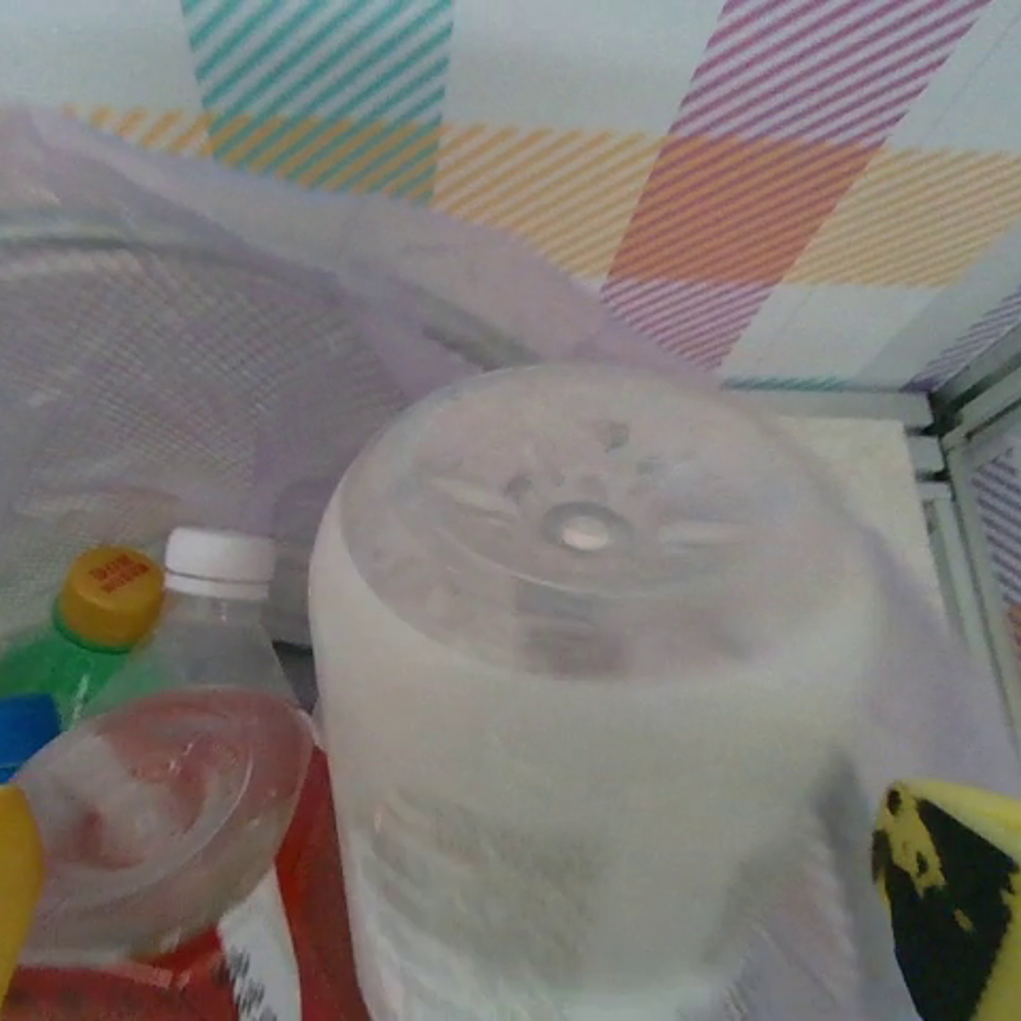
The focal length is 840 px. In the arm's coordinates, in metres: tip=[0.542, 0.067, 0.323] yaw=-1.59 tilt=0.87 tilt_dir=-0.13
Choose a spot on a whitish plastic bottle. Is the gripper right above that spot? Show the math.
Whitish plastic bottle: pixel (590, 705)
Going straight down, the gripper lands at: (454, 828)
Error right in the picture ≈ 0.012 m
Error up in the picture ≈ 0.010 m
Picture right, in the arm's axes = (cos(yaw), sin(yaw)) = (cos(-1.59), sin(-1.59)) = (-0.019, -1.000)
Picture up, in the arm's axes = (-sin(yaw), cos(yaw)) = (1.000, -0.019)
Move = error right × picture right + error up × picture up = 0.012 × (-0.019, -1.000) + 0.010 × (1.000, -0.019) = (0.010, -0.012) m
Target = tip + move = (0.542, 0.067) + (0.010, -0.012) = (0.552, 0.055) m
Distance to move = √(0.010² + (-0.012)²) = 0.016 m
Lined up (within 0.02 m)? 0.016 < 0.02, so yes
